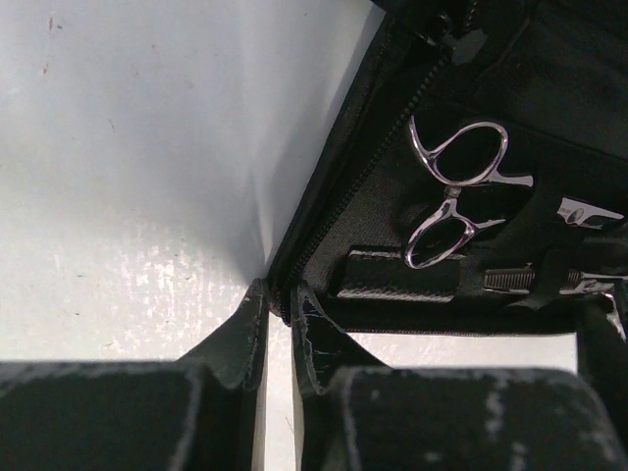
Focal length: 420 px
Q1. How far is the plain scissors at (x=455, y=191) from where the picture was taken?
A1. about 0.138 meters

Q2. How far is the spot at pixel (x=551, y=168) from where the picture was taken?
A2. about 0.149 meters

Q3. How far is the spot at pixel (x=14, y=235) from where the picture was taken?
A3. about 0.107 meters

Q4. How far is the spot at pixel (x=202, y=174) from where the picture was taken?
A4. about 0.117 meters

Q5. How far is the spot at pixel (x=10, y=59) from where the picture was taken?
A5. about 0.084 meters

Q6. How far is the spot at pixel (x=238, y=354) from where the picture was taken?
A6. about 0.081 meters

